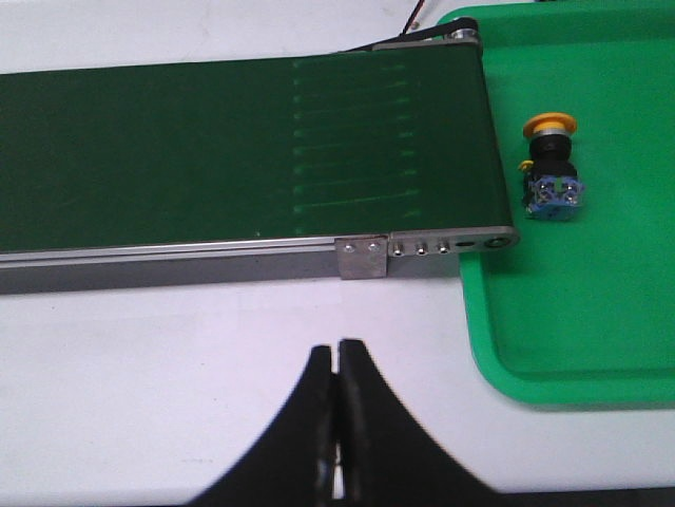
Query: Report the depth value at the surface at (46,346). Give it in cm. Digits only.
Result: 36.8
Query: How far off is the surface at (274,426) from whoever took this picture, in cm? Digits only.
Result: 8.0
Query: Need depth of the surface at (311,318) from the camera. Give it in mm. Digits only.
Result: 368
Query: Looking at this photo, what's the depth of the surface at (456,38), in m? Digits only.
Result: 0.381
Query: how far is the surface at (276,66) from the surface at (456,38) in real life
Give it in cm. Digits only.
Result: 13.2
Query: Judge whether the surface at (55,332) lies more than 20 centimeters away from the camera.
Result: Yes
